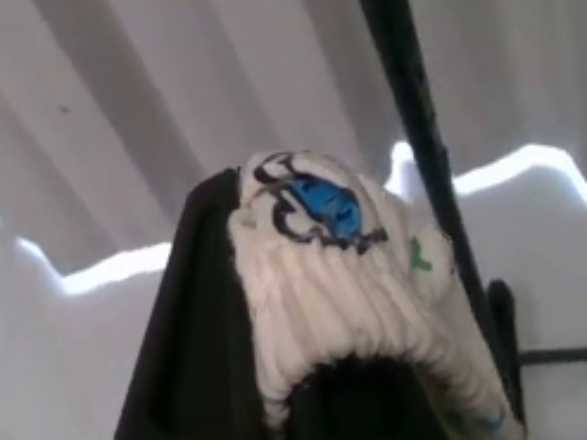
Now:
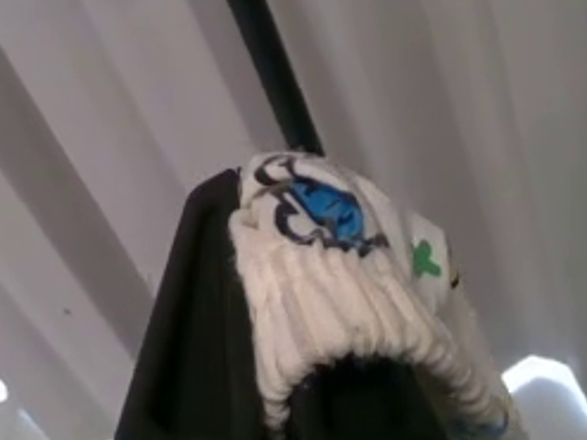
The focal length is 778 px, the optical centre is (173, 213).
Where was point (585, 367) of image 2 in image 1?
[584, 145]
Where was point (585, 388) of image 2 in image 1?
[582, 167]
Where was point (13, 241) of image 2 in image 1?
[8, 34]
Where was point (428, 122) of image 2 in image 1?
out of view
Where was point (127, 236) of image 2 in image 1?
[125, 26]
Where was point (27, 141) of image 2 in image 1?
out of view
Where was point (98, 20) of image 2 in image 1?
out of view
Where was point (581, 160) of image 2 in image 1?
out of view
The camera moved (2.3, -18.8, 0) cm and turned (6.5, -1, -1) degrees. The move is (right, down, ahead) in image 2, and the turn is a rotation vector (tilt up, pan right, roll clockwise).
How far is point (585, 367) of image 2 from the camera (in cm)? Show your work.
Match in image 1: (584, 145)
Lens distortion: too large to triangulate
Estimated depth ≈ 115.9 cm
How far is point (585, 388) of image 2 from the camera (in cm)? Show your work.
Match in image 1: (582, 167)
Lens distortion: too large to triangulate
Estimated depth ≈ 117.7 cm
